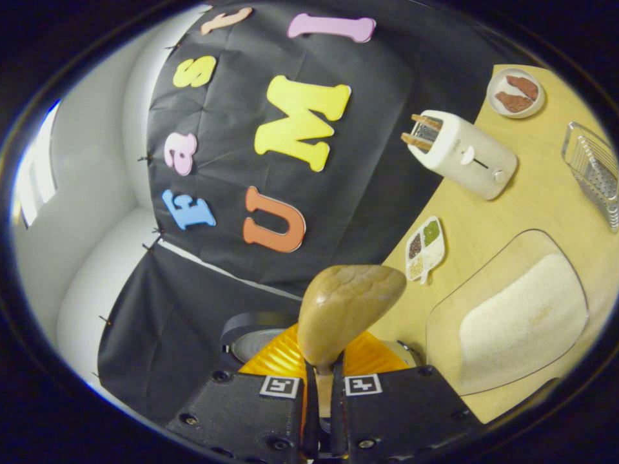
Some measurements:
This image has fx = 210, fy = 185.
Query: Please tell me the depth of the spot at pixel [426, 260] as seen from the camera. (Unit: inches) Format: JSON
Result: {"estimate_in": 19}
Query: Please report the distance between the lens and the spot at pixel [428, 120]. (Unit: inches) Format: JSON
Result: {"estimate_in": 12}
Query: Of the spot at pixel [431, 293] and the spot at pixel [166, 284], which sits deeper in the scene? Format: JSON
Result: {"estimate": "spot at pixel [166, 284]"}
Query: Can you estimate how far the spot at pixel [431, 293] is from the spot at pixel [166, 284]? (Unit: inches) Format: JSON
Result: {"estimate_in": 55}
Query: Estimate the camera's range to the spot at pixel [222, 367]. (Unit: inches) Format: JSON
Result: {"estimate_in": 35}
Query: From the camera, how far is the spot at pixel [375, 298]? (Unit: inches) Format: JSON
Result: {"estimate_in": 3}
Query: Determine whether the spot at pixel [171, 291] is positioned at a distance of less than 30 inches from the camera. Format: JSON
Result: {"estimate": false}
